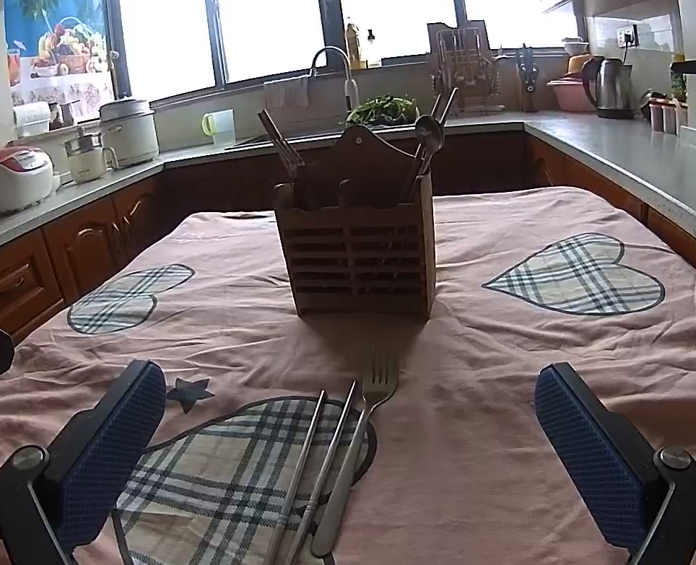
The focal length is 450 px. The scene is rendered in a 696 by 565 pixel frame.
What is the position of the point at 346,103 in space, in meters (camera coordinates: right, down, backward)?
(-0.008, -0.799, -1.883)

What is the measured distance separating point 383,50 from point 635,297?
2.032m

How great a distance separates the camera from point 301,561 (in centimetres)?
20.9

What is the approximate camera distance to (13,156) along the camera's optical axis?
1119mm

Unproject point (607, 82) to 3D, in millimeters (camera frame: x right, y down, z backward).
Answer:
(948, -698, -1292)

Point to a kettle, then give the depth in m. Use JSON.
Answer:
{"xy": [613, 89], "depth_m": 1.287}

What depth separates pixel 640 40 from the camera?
1266mm

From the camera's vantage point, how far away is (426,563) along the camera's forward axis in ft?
0.653

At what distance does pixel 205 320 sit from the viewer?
1.569 feet

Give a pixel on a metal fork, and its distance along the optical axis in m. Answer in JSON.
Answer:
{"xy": [356, 450], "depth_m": 0.285}

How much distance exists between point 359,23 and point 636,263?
2.059 metres

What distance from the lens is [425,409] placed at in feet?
1.025

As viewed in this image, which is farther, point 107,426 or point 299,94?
point 299,94

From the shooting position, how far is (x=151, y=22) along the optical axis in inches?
84.64

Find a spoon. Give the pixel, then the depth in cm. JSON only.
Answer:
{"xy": [429, 144], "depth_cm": 40.5}

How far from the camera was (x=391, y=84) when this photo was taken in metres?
1.920

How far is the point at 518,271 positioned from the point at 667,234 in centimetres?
26.6

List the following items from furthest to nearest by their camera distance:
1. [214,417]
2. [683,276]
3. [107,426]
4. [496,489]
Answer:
[683,276] → [214,417] → [496,489] → [107,426]

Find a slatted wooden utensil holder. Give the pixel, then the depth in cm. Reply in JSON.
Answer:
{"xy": [357, 244], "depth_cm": 42.4}

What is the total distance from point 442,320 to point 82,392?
35.7 cm

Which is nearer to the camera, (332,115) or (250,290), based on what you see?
(250,290)
